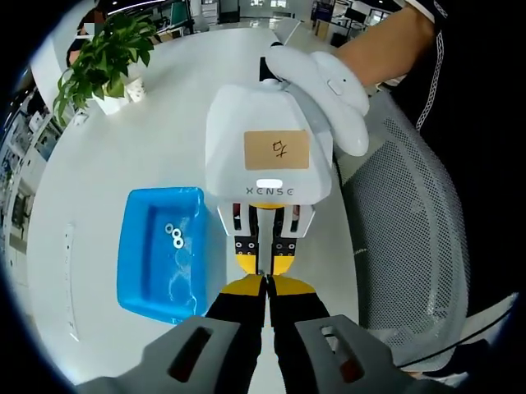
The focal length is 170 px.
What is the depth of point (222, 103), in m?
0.071
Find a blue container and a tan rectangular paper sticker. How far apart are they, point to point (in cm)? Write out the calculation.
Blue container: at (161, 278), depth ~ 19.4 cm
Tan rectangular paper sticker: at (269, 149), depth ~ 6.6 cm
Difference across the image ~ 20.1 cm
Depth difference = 19.4 - 6.6 = 12.8 cm
Distance = sqrt(difference across the image**2 + depth difference**2) = sqrt(20.1**2 + 12.8**2) = 23.8 cm
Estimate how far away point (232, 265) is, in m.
0.216
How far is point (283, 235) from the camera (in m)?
0.157
